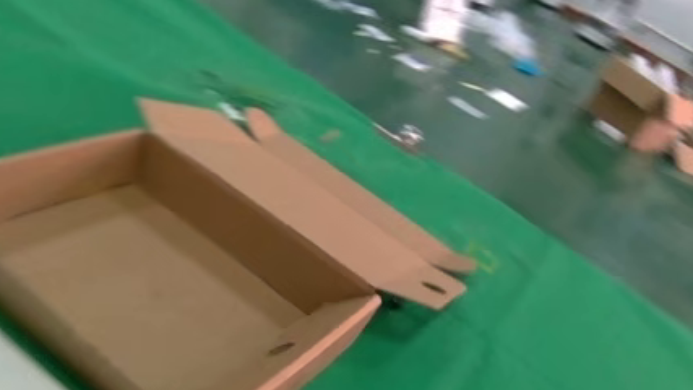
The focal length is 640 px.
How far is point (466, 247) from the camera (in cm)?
69.5
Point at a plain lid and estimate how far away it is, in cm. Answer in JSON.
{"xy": [198, 132], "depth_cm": 57.7}
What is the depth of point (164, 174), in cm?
52.8
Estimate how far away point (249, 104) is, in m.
0.746
